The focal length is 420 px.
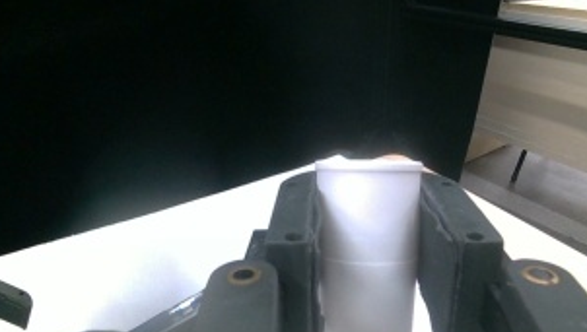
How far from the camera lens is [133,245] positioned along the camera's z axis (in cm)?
43.6

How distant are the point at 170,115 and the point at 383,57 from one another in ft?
1.73

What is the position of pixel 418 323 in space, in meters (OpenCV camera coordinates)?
(0.098, 0.123, 0.318)

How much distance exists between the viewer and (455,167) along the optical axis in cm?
132.2

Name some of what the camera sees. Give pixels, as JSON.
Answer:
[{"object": "white tube", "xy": [368, 278]}]

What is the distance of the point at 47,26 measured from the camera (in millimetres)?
792

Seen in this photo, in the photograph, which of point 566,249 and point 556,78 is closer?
point 566,249

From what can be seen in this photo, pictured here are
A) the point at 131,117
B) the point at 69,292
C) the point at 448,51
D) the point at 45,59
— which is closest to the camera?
the point at 69,292

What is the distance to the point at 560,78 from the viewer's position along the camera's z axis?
1.33m

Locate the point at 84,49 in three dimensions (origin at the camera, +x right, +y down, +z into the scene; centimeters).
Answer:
(-38.5, -21.6, 82.3)

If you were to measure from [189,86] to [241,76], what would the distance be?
0.12m

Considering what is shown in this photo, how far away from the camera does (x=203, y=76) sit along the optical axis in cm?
92.0

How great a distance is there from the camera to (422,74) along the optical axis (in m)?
1.23

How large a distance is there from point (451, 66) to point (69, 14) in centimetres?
94.7

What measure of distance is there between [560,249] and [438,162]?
940 mm

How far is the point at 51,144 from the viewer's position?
2.794 feet

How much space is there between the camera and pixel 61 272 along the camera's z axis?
40.6cm

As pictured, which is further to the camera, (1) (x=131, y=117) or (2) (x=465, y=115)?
(2) (x=465, y=115)
